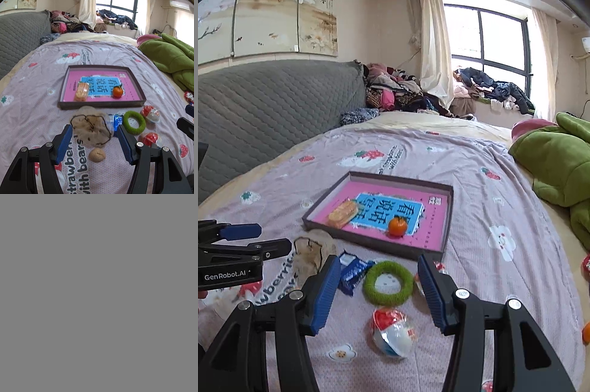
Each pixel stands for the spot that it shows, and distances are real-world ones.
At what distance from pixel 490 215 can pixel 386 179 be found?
0.966ft

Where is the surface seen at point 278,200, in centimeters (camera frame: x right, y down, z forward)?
(-33.0, 0.6, 46.0)

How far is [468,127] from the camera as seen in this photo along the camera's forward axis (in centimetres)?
121.3

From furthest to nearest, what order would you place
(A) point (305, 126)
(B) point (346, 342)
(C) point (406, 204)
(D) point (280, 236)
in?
(A) point (305, 126) → (C) point (406, 204) → (D) point (280, 236) → (B) point (346, 342)

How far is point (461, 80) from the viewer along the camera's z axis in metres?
2.281

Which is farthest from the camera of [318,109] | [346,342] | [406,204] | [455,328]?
[318,109]

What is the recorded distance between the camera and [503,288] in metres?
0.238

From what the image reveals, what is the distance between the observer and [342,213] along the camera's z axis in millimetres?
380

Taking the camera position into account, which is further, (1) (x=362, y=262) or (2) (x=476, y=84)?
(2) (x=476, y=84)

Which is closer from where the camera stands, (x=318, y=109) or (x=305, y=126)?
(x=305, y=126)

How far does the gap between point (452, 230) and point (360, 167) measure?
381 mm

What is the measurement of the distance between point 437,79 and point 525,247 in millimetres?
2399

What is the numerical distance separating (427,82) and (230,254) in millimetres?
2597

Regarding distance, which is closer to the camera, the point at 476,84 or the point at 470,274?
the point at 470,274

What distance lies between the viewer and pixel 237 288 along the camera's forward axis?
21.7cm

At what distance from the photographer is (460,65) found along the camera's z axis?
2.458m

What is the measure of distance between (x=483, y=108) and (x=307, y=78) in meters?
2.374

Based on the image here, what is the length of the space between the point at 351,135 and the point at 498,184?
2.398 feet

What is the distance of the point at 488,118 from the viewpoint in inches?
92.29

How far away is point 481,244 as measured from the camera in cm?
33.2

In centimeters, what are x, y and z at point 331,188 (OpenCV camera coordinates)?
(-16.5, -2.1, 46.8)

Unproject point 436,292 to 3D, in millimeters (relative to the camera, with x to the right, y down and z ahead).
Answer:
(22, 47, 82)

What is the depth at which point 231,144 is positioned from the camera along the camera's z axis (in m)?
0.566
